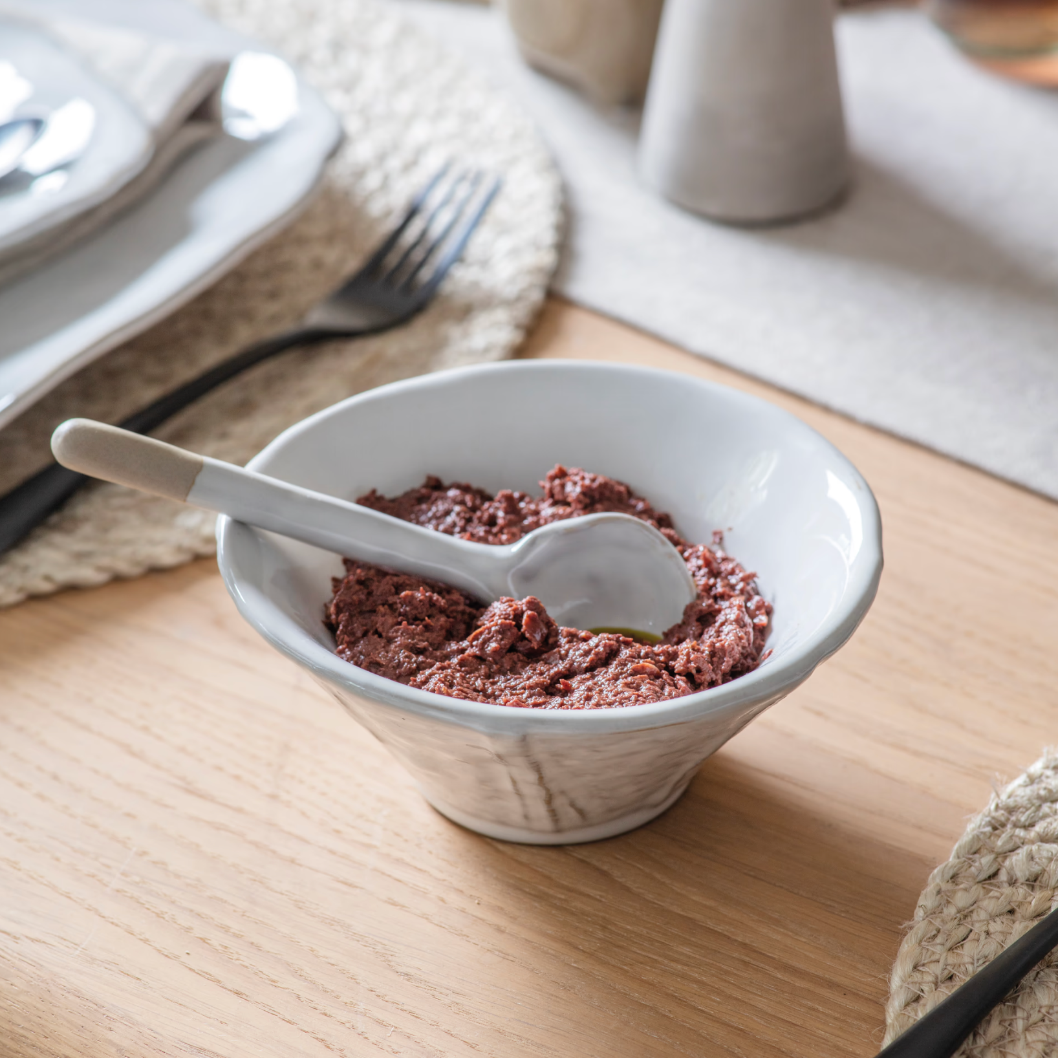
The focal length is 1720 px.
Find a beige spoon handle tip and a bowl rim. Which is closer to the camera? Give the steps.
Beige spoon handle tip: pixel (125, 458), depth ≈ 37.7 cm
Bowl rim: pixel (566, 720), depth ≈ 33.9 cm
Depths: 33.9 < 37.7
Closer to the camera: bowl rim
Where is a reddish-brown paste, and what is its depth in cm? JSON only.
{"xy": [524, 628], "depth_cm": 38.8}
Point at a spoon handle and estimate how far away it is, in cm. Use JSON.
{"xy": [271, 505], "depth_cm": 38.8}
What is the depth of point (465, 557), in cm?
40.6
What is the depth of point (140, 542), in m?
0.490
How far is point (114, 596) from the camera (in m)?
0.479
